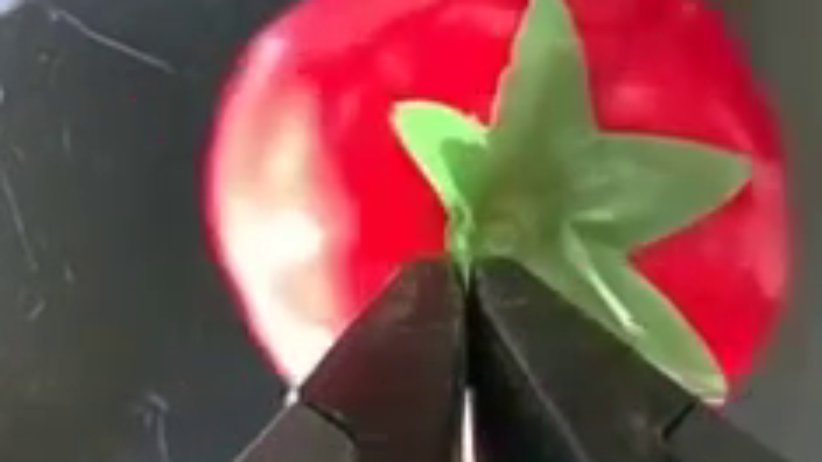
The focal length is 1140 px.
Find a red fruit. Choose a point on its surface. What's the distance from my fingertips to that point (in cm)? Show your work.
Where the fingertips would meet: at (473, 317), depth ≈ 11.0 cm
Red fruit: at (575, 194), depth ≈ 11.4 cm
Ahead = object depth - fingertip depth = 11.4 - 11.0 = 0.4 cm
Right of the fingertips ≈ 1.1 cm
Down from the fingertips ≈ -1.1 cm
Distance = √(ahead² + right² + down²) = √(0.4² + 1.1² + (-1.1)²) = 1.6 cm
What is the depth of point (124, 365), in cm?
24.9
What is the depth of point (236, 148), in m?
0.131
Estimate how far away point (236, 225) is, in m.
0.130
